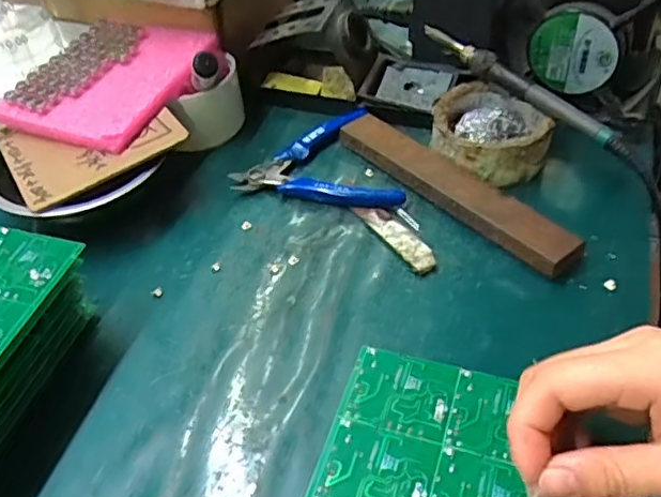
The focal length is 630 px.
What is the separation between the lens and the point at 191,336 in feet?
1.222

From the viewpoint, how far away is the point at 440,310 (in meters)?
0.370

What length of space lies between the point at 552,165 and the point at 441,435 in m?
0.263

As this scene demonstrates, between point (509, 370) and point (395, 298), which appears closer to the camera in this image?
point (509, 370)

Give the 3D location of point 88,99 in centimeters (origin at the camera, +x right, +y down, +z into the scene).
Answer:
(-17.8, -10.9, 46.1)

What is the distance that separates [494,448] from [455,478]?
2.4cm

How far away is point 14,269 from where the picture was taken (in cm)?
33.0

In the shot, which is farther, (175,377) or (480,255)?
(480,255)

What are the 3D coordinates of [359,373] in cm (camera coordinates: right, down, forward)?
(1.5, 6.5, 33.2)

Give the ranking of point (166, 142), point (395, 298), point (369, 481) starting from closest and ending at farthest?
point (369, 481) → point (395, 298) → point (166, 142)

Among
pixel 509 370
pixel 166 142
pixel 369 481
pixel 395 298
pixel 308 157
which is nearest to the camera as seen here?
pixel 369 481

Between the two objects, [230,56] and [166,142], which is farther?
[230,56]

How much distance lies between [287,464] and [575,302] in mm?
187

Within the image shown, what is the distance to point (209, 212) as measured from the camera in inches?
17.96

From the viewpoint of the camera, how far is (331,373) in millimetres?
345

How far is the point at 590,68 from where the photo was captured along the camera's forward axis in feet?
1.492

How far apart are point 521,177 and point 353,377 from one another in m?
0.205

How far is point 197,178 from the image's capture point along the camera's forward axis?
48.6 cm

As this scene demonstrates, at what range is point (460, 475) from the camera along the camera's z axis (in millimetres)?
289

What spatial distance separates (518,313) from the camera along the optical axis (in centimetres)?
35.9

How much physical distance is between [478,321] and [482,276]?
41 millimetres

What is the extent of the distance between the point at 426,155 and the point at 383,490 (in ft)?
0.813

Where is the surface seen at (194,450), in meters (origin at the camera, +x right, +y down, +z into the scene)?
(-0.069, 0.101, 0.317)
